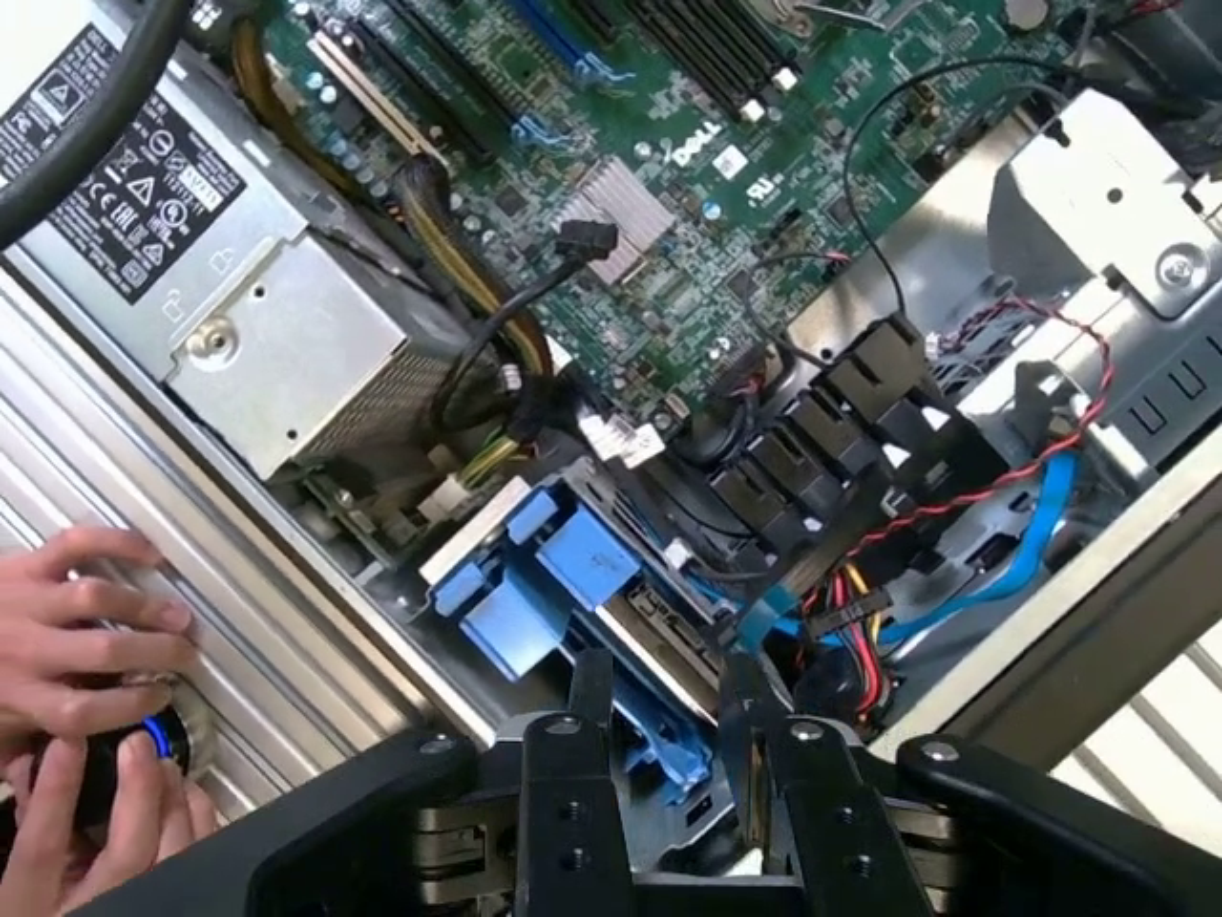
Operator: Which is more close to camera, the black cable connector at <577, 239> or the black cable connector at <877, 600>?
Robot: The black cable connector at <877, 600>.
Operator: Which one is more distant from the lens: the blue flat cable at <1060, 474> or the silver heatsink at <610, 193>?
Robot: The silver heatsink.
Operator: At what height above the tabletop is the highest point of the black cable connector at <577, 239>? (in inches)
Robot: 3.3 inches.
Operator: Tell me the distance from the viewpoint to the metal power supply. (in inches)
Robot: 8.6 inches.
